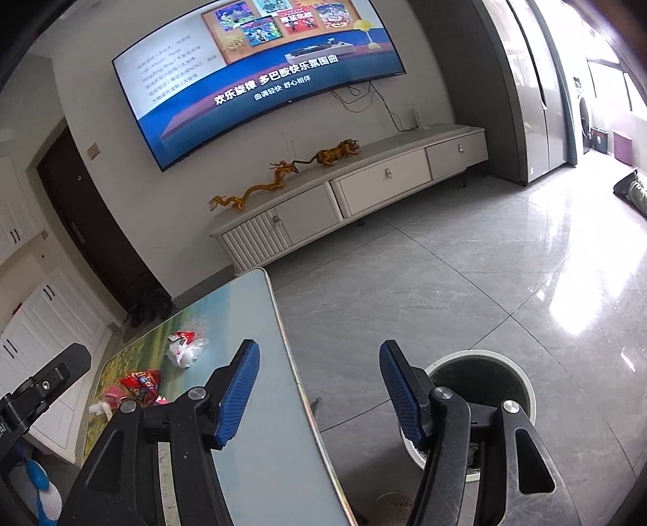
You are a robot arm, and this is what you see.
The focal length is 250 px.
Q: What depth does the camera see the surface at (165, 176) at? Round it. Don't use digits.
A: one hundred eleven centimetres
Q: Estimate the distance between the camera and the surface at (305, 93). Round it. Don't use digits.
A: one hundred four centimetres
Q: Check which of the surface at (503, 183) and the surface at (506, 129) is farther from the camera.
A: the surface at (503, 183)
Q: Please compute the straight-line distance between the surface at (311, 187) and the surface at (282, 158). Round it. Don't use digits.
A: thirty-two centimetres
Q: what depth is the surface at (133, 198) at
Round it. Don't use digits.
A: one hundred eleven centimetres
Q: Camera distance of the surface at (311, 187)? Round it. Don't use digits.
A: one hundred thirteen centimetres
